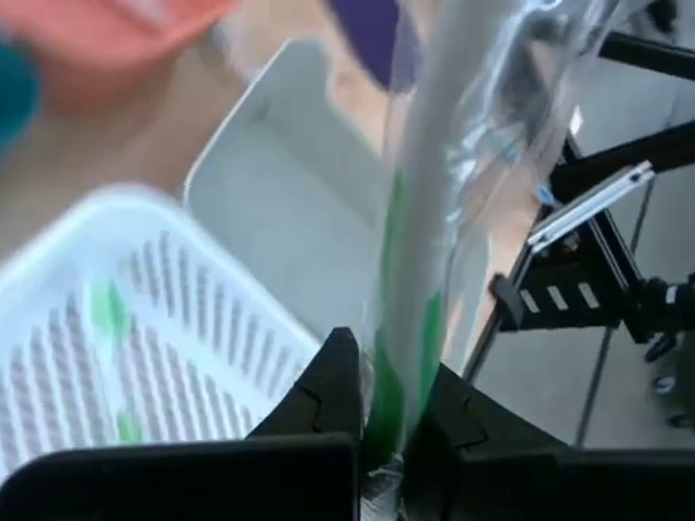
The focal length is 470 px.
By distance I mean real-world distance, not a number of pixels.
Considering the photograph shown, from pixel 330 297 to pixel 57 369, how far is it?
0.553ft

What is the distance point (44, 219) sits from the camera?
0.729ft

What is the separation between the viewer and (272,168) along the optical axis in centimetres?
31.3

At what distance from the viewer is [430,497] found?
6.7 cm

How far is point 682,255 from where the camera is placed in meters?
3.345

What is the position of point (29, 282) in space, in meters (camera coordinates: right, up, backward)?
(-0.107, -0.008, -0.153)

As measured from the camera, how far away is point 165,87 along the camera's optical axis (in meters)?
0.276

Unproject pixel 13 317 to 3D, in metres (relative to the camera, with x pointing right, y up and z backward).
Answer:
(-0.148, -0.025, -0.200)

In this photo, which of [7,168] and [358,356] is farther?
[7,168]

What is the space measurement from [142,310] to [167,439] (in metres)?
0.070

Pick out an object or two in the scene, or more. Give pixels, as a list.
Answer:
- green-and-white toothbrush [409,290]

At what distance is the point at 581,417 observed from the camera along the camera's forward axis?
2104mm

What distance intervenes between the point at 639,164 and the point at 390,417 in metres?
0.557

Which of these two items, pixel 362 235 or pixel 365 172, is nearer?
pixel 365 172

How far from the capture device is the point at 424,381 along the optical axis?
0.076 m

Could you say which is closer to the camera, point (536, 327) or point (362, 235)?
point (362, 235)

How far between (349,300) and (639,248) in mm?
3075

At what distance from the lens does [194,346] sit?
24.5cm
